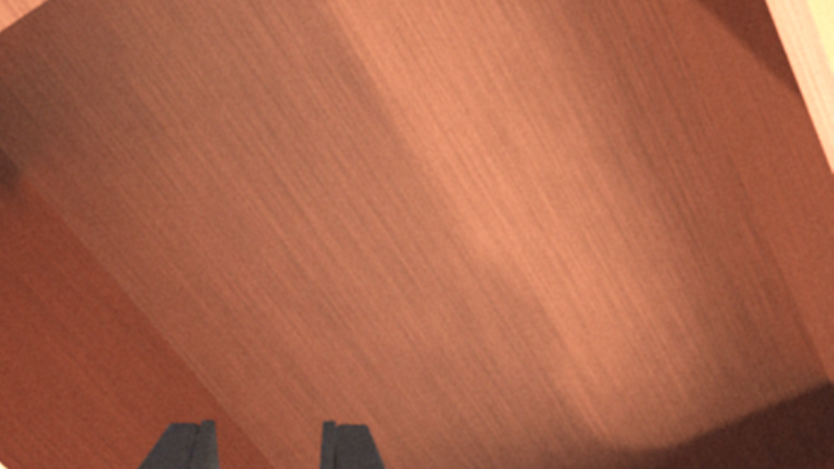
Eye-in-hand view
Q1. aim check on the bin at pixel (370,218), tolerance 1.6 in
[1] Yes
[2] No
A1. [1] Yes

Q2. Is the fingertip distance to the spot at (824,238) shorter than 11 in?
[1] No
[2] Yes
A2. [2] Yes

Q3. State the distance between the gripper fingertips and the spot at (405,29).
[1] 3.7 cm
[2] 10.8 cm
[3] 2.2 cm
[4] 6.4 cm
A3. [2] 10.8 cm

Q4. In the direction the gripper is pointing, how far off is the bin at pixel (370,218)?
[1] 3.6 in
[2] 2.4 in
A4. [1] 3.6 in

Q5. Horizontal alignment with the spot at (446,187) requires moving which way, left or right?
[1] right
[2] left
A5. [1] right

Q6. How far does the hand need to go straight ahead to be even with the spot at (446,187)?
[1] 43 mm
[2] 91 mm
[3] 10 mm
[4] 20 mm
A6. [2] 91 mm

